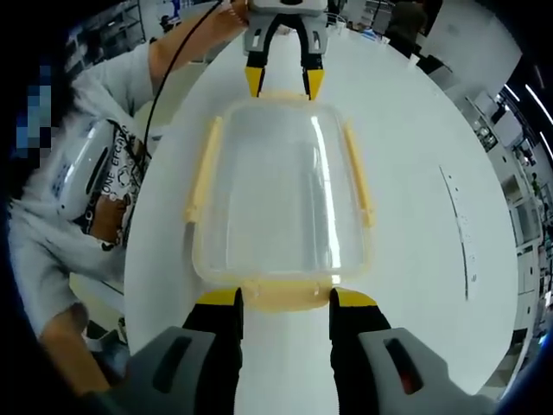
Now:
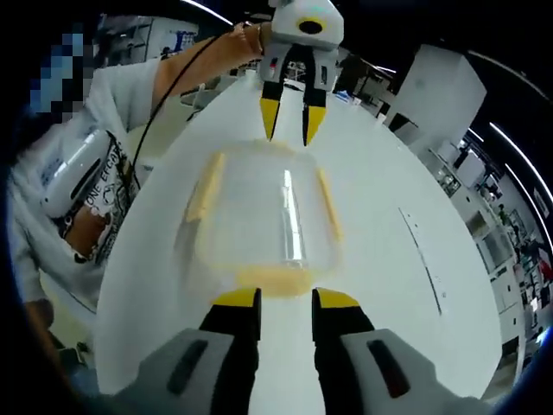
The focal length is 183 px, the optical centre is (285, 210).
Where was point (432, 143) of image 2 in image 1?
[469, 91]
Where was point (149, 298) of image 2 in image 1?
[168, 290]
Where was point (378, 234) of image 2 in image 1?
[416, 200]
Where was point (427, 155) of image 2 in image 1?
[463, 102]
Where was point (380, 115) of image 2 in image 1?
[412, 55]
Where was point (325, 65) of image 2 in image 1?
moved
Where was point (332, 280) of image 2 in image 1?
[359, 259]
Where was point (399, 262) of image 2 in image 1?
[435, 235]
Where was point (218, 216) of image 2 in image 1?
[230, 190]
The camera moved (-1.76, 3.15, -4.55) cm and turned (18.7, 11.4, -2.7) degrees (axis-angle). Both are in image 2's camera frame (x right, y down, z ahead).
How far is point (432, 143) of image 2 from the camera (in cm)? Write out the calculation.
Match in image 1: (469, 91)
Lens distortion: too large to triangulate
Estimated depth ≈ 194.4 cm
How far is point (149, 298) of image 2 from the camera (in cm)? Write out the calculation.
Match in image 1: (168, 290)
Lens distortion: too large to triangulate
Estimated depth ≈ 14.4 cm
